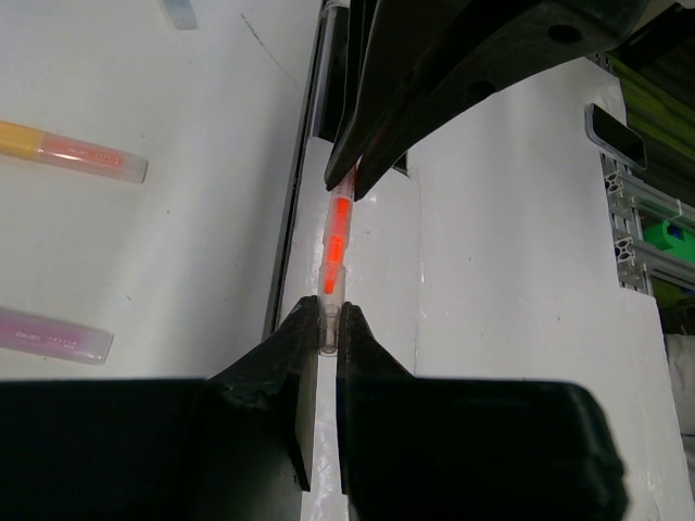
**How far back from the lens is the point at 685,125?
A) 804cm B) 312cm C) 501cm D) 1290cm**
B)

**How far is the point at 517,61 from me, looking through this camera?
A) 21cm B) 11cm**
B)

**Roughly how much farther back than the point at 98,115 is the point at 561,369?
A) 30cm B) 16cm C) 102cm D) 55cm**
B)

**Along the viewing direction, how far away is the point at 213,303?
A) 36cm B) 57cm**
A)

